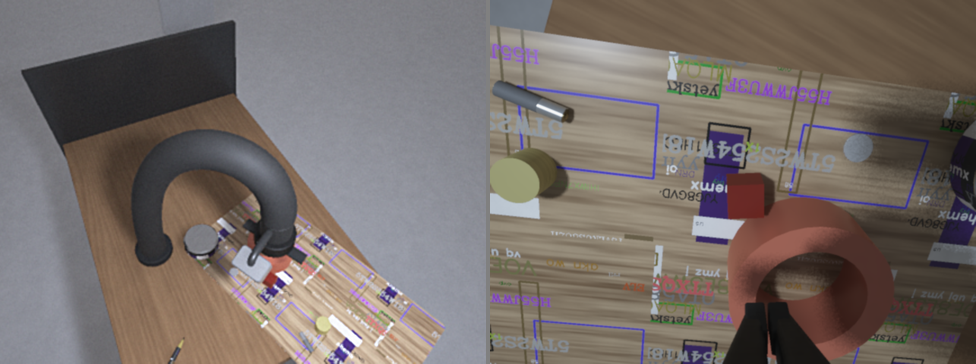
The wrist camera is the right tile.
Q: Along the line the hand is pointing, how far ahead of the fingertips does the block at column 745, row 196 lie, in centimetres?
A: Roughly 11.4 centimeters
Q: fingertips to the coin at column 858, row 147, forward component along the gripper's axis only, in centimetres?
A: Roughly 13.8 centimeters
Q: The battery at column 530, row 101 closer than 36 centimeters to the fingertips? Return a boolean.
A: True
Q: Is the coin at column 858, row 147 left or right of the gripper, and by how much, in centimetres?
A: 7.7 centimeters to the right
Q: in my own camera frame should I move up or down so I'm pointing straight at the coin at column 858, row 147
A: Up
